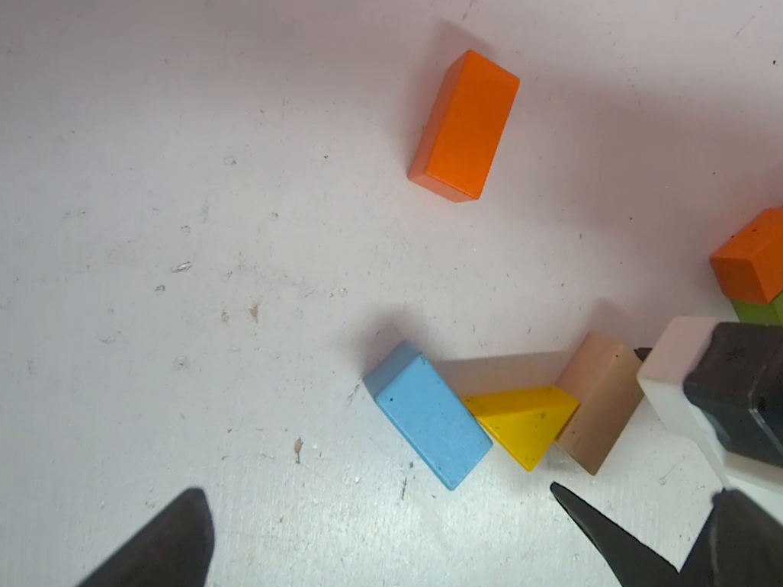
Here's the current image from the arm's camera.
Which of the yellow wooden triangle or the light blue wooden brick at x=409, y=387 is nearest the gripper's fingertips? the light blue wooden brick
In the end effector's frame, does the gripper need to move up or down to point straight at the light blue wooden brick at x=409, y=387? down
